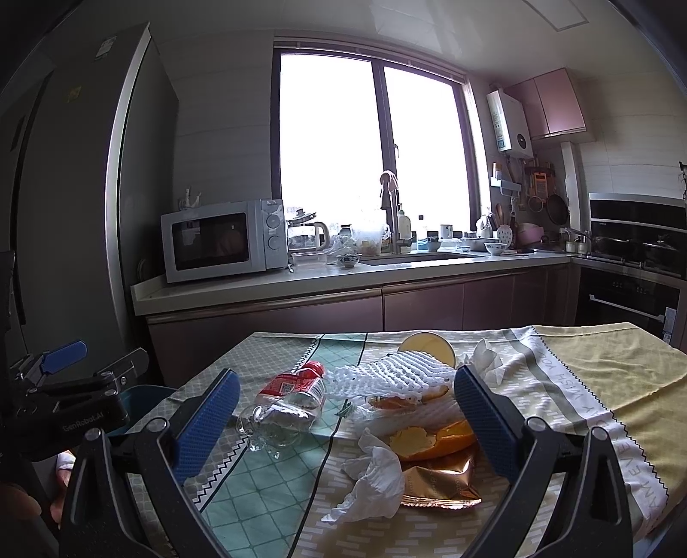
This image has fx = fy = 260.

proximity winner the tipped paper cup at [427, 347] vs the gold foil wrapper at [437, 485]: The gold foil wrapper
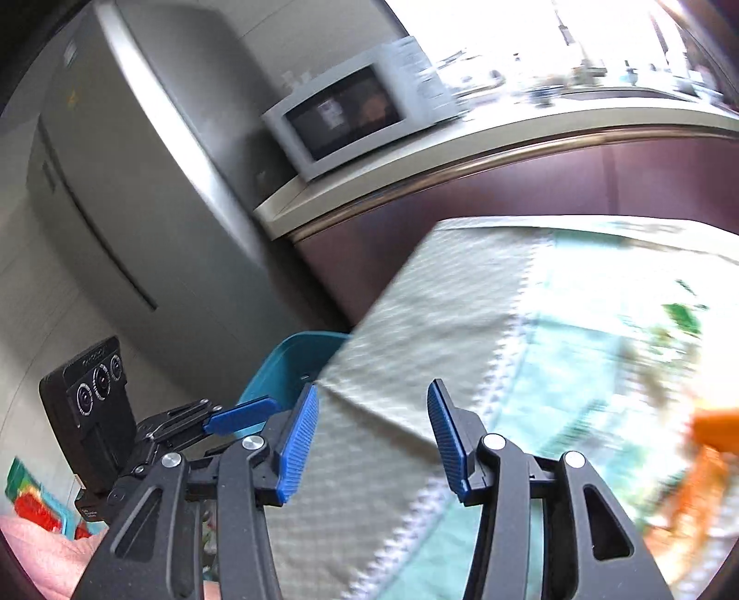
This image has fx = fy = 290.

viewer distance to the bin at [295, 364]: 0.47 meters
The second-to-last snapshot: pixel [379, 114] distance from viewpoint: 1.35 meters
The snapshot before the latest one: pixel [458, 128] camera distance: 1.55 meters
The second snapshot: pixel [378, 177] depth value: 0.49 meters
